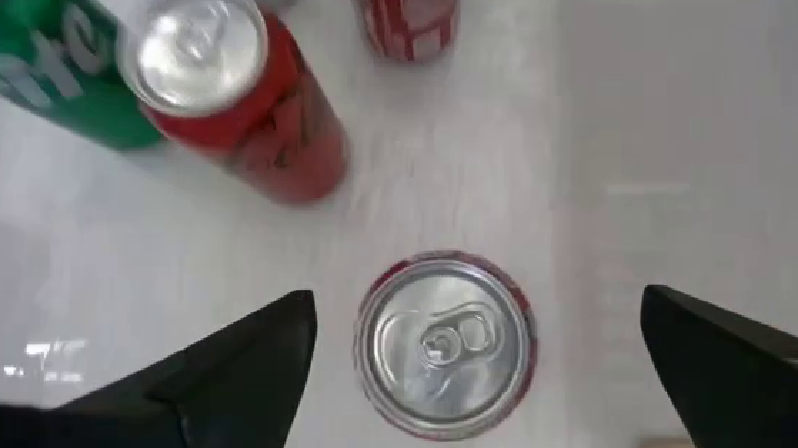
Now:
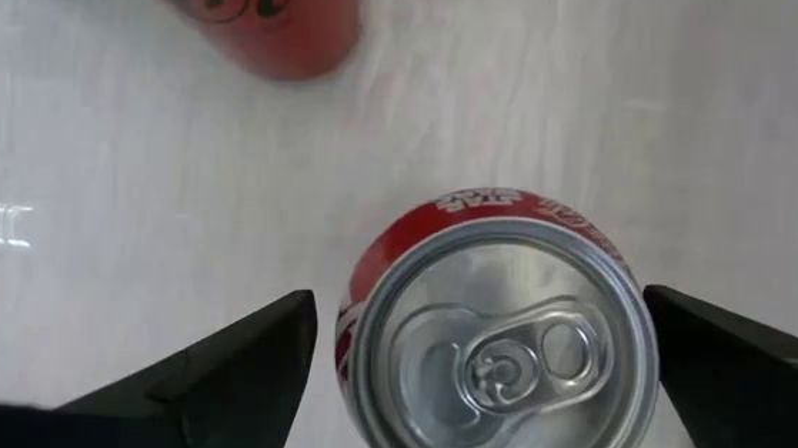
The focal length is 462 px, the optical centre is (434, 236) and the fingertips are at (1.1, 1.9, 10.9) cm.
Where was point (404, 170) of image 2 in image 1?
[384, 255]
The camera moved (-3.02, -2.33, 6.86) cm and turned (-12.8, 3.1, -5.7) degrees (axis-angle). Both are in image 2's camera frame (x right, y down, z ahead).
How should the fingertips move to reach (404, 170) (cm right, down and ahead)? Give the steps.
Match in image 1: (384, 255)
Lens distortion: small
With the camera's turn undone = (384, 255) rotated by (12.8, -3.1, 5.7) degrees = (361, 144)
Shift in x = 361 - 404 = -43 px
Pixels from centre = 361 - 434 = -73 px
Depth = (focal length * move right - pixels from centre * move ahead) / shift = (462 * (-3.02) - (-73) * 6.86) / (-43) = (-1395.24 - (-500.78)) / (-43) = -894.46 / (-43) = 20.8 cm
Right of the camera = (x - centre x) * depth / focal length = (404 - 434) * 20.8 / 462 = -1.4 cm
Down from the camera = (y - centre y) * depth / focal length = (170 - 236) * 20.8 / 462 = -3.0 cm
From the fingertips = (right, down, depth) - fingertips = (-1.4, -3.0, 20.8) - (1.1, 1.9, 10.9) = (-2.5, -4.9, 9.9) cm
Between the fingers? no
